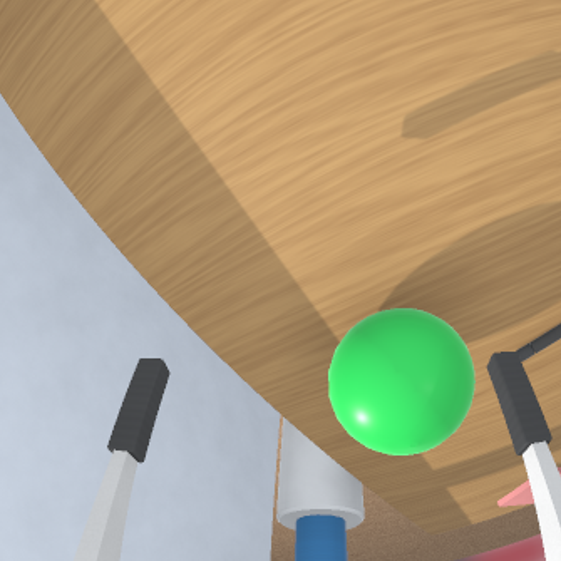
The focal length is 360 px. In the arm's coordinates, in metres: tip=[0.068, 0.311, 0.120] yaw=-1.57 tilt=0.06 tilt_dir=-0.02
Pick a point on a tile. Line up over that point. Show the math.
Tile: at (524, 493)
Going straight down, the gripper lands at: (326, 266)
Gap right in the picture ≈ 0.231 m
Gap up in the picture ≈ -0.297 m
Picture right, in the arm's axes = (cos(yaw), sin(yaw)) = (cos(-1.57), sin(-1.57)) = (0.001, -1.000)
Picture up, in the arm's axes = (-sin(yaw), cos(yaw)) = (1.000, 0.001)
Move = gap right * picture right + gap up * picture up = 0.231 * (0.001, -1.000) + (-0.297) * (1.000, 0.001) = (-0.297, -0.231) m
New position = tip + move = (0.068, 0.311) + (-0.297, -0.231) = (-0.229, 0.080) m
Length of the move = sqrt((-0.297)^2 + (-0.231)^2) = 0.376 m
Already lined up (within 0.02 m)? 0.376 >= 0.02, so no
